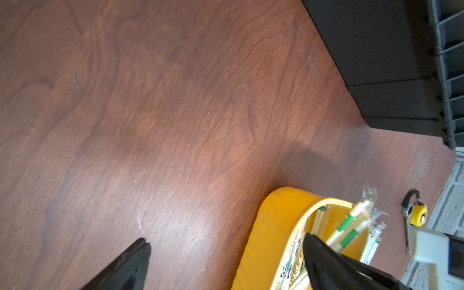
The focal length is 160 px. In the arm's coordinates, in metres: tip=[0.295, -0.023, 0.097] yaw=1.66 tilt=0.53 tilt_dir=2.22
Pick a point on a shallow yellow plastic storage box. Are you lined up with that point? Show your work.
Shallow yellow plastic storage box: pixel (289, 206)
Going straight down, the gripper lands at: (193, 184)
Offset right in the image ~ 0.088 m
Offset up in the image ~ -0.023 m
Image right, in the arm's axes = (cos(yaw), sin(yaw)) = (cos(1.66), sin(1.66)) = (-0.089, 0.996)
Image up, in the arm's axes = (-sin(yaw), cos(yaw)) = (-0.996, -0.089)
Move = offset right * image right + offset up * image up = 0.088 * (-0.089, 0.996) + (-0.023) * (-0.996, -0.089) = (0.015, 0.090) m
Target = tip + move = (0.295, -0.023) + (0.015, 0.090) = (0.310, 0.067) m
Length of the move = sqrt(0.015**2 + 0.090**2) = 0.091 m
Lined up (within 0.02 m)? 0.091 >= 0.02, so no
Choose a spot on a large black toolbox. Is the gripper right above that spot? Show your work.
Large black toolbox: pixel (395, 42)
Going straight down, the gripper lands at: (193, 184)
Offset right in the image ~ 0.185 m
Offset up in the image ~ 0.130 m
Image right, in the arm's axes = (cos(yaw), sin(yaw)) = (cos(1.66), sin(1.66)) = (-0.089, 0.996)
Image up, in the arm's axes = (-sin(yaw), cos(yaw)) = (-0.996, -0.089)
Move = offset right * image right + offset up * image up = 0.185 * (-0.089, 0.996) + 0.130 * (-0.996, -0.089) = (-0.146, 0.173) m
Target = tip + move = (0.295, -0.023) + (-0.146, 0.173) = (0.149, 0.150) m
Length of the move = sqrt((-0.146)**2 + 0.173**2) = 0.226 m
Lined up (within 0.02 m)? 0.226 >= 0.02, so no
